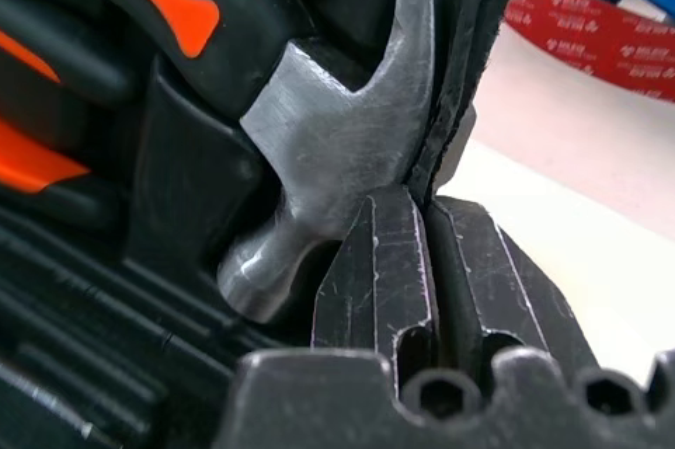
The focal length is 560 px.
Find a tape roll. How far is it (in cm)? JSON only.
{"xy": [658, 61], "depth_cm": 32.5}
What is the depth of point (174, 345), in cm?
10.3
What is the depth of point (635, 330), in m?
0.204
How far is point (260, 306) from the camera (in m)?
0.111
